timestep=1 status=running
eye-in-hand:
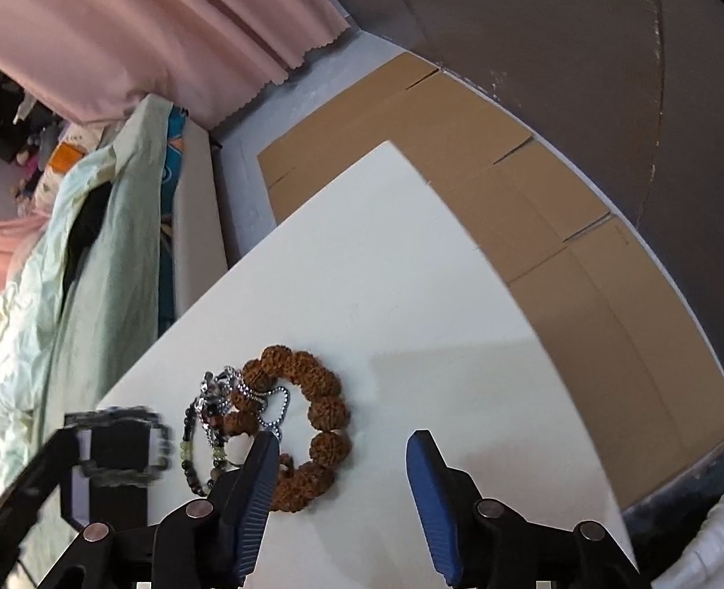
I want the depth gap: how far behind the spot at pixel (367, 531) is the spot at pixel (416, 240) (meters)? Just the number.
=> 0.047
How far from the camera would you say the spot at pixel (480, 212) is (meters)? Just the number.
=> 0.675
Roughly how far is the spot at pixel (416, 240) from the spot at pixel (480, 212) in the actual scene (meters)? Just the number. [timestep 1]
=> 0.546
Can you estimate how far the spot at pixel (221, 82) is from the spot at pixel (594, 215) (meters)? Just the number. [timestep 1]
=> 1.402
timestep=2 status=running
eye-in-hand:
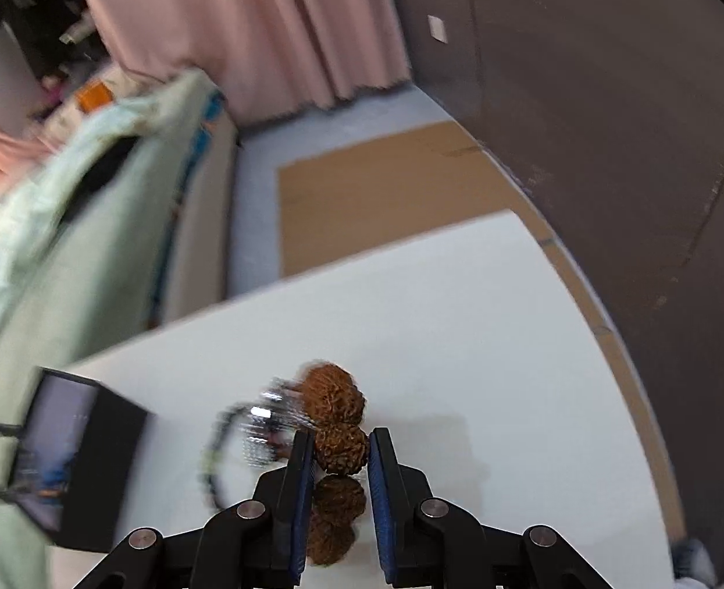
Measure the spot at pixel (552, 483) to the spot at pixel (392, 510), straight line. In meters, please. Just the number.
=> 0.120
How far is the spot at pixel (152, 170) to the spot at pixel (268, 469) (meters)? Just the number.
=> 0.659
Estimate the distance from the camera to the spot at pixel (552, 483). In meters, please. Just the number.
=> 0.142
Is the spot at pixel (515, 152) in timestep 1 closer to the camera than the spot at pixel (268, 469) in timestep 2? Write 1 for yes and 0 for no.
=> 0
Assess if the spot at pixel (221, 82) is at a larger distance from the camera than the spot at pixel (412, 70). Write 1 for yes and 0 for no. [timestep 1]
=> 1
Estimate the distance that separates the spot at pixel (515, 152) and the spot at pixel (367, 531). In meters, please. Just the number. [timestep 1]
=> 0.761
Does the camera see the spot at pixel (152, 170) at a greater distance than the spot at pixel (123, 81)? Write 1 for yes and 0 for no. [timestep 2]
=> 0
